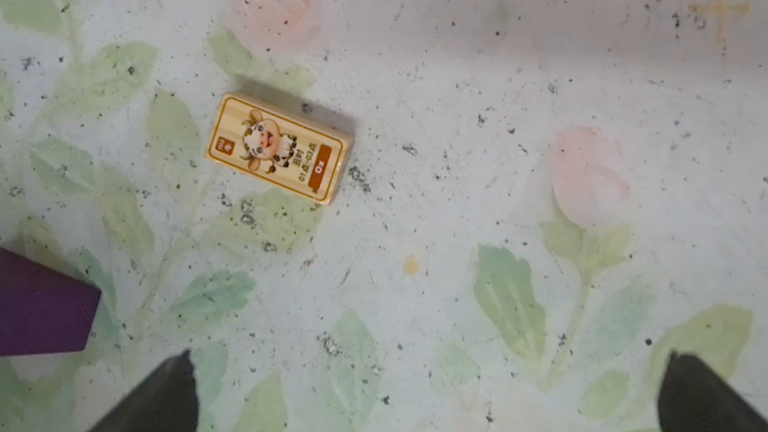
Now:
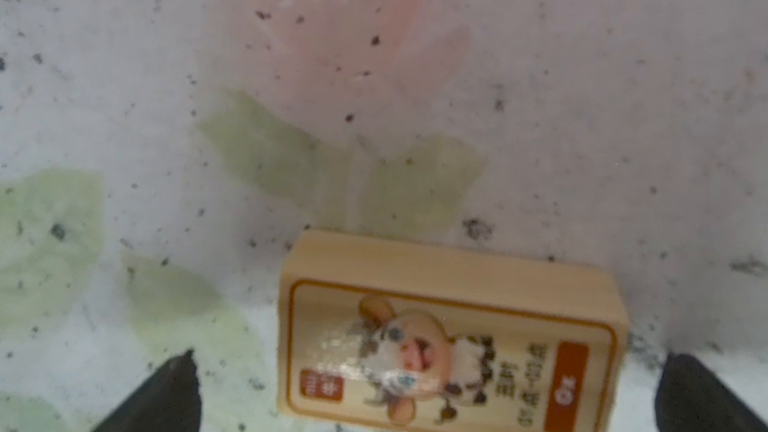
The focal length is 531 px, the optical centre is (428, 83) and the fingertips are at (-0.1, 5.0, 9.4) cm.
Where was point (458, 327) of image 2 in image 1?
[285, 130]
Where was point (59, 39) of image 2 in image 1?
out of view
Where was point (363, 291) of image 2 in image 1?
[253, 107]
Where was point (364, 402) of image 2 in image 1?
[240, 157]
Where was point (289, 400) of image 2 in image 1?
[210, 150]
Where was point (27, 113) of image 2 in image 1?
[139, 16]
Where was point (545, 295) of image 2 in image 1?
[322, 128]
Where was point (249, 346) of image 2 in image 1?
[195, 142]
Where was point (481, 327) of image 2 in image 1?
[293, 132]
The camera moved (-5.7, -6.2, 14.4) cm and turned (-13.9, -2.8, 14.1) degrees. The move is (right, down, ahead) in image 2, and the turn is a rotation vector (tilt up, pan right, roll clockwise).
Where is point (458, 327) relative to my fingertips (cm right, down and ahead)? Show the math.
Match in image 1: (285, 130)
Lens distortion: small
Corrected for the turn = (285, 130) rotated by (13.9, 2.8, -14.1) degrees = (312, 32)
Parallax in y = 32 − 327 = -295 px
Pixels from centre = 32 − 83 = -51 px
Depth = (focal length × move down − pixels from centre × move ahead) / parallax = (531 × (-6.2) − (-51) × 14.4) / (-295) = (-3292.2 − (-734.4)) / (-295) = -2557.8 / (-295) = 8.7 cm
Right of the camera ≈ 0.5 cm
Down from the camera ≈ 3.7 cm
Offset = (right, down, depth) − fingertips = (0.5, 3.7, 8.7) − (-0.1, 5.0, 9.4) = (0.6, -1.3, -0.7) cm
Between the fingers? maybe
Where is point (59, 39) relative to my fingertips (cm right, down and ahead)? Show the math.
Match in image 1: out of view, so can't triangulate
Depth by eye ≈ 9.9 cm
Right of the camera = (x − centre x) × depth / focal length = (59 − 428) × 9.9 / 531 = -6.9 cm
Down from the camera = (y − centre y) × depth / focal length = (39 − 83) × 9.9 / 531 = -0.8 cm
Offset = (right, down, depth) − fingertips = (-6.9, -0.8, 9.9) − (-0.1, 5.0, 9.4) = (-6.8, -5.8, 0.5) cm
Between the fingers? no
